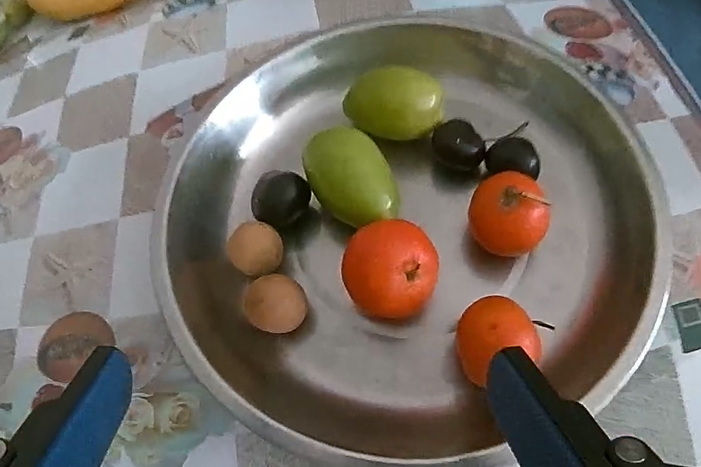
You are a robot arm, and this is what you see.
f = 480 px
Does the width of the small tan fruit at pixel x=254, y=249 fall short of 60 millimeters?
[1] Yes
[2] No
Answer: [1]
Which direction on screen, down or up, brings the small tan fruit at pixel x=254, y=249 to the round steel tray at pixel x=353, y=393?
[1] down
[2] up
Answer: [1]
